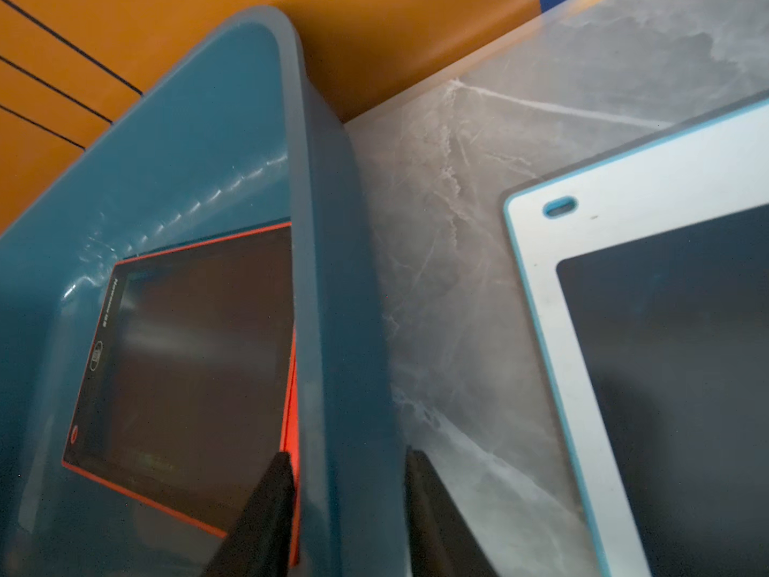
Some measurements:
Operator: Give the straight-line distance between the tablet near (183, 421) and the tool tip.
Robot: About 15.4 cm.
